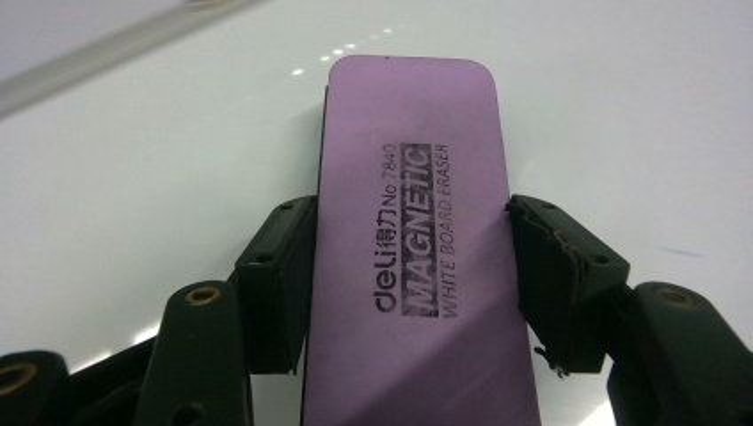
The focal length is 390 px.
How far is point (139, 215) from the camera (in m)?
0.13
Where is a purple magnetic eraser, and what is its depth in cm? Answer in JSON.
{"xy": [420, 359], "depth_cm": 7.7}
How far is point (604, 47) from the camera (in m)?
0.16
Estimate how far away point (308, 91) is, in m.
0.15
